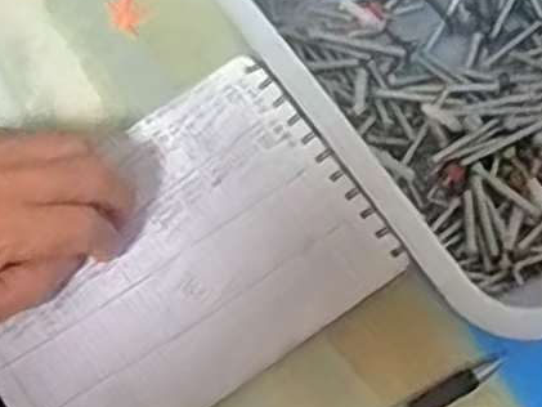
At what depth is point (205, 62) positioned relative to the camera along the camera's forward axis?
0.482m

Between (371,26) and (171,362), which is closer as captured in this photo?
(171,362)

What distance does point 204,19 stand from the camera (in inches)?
19.24

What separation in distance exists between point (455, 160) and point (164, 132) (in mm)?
150

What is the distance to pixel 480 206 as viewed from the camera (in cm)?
46.6

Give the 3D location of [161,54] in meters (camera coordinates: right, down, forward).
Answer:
(-0.059, -0.080, 0.485)

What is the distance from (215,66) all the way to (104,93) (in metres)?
0.061

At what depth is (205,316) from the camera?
438 millimetres

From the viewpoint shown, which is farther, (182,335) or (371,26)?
(371,26)

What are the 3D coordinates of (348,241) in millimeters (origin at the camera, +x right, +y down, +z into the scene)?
(38, 19, 456)

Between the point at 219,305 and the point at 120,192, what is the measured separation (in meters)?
0.075

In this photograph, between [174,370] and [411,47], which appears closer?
[174,370]

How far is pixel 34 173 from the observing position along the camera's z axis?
0.397 m

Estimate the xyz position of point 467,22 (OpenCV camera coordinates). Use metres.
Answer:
(0.105, -0.097, 0.507)

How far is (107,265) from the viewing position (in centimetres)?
44.2

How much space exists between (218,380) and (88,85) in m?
0.173

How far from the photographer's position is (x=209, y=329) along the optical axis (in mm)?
435

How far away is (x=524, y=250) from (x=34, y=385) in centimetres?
25.1

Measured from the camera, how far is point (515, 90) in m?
0.491

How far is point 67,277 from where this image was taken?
1.434 feet

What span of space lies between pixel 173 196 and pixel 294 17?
0.120m
